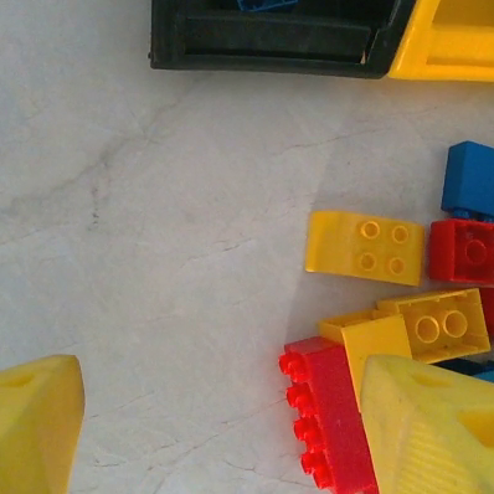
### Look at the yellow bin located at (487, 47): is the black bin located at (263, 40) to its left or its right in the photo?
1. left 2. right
1

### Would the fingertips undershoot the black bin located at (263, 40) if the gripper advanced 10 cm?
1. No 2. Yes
2

